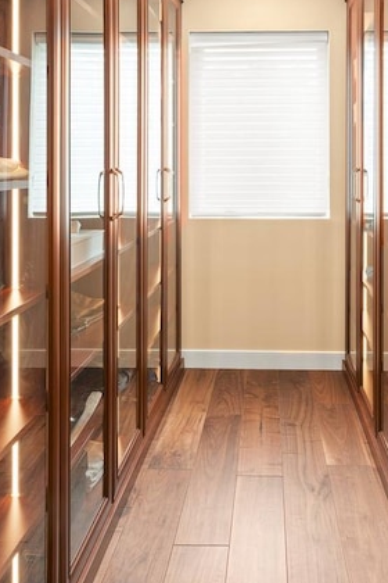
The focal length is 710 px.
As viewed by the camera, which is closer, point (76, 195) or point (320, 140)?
point (76, 195)

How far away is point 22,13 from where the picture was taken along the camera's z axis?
5.50 feet

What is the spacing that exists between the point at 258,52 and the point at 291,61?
229 millimetres

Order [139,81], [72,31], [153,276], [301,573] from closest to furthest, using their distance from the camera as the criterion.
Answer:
[72,31], [301,573], [139,81], [153,276]

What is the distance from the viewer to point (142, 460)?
11.0ft

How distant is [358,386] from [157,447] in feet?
3.99

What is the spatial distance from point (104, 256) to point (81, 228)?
0.91ft

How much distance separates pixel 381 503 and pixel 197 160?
2.51 metres

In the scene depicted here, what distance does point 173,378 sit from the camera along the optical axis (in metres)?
4.42

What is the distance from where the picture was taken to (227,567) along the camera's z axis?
252cm

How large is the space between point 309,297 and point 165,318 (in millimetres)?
1097

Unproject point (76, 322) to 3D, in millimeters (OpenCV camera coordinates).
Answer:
(-348, 82, 2212)

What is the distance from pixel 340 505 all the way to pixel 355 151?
1973 mm

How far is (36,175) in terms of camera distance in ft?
6.04

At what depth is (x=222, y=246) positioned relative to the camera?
15.3ft

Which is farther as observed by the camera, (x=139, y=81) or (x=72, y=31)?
(x=139, y=81)

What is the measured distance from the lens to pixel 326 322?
15.3ft

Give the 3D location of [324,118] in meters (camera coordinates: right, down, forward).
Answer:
(0.85, -1.12, 4.45)

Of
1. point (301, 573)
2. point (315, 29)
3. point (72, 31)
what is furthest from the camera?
point (315, 29)

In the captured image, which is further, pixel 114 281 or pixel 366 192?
pixel 366 192

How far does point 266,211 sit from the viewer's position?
463 cm

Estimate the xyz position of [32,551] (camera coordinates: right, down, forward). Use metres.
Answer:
(-0.40, 0.63, 1.95)

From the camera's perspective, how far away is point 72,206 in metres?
2.10
